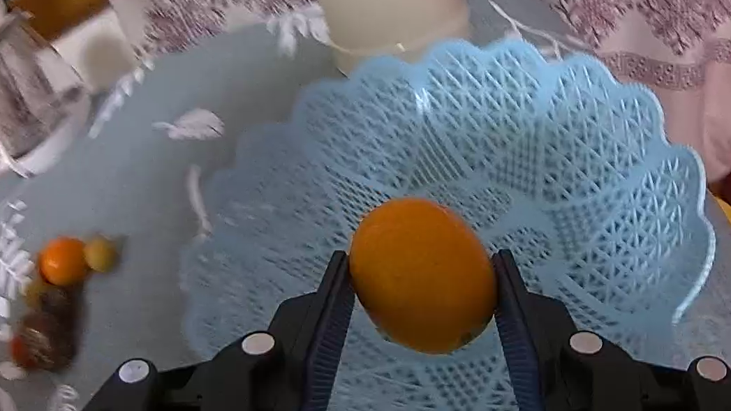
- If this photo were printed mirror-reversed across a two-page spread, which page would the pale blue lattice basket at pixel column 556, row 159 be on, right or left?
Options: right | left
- left
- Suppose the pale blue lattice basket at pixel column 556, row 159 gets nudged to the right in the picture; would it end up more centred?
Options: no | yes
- no
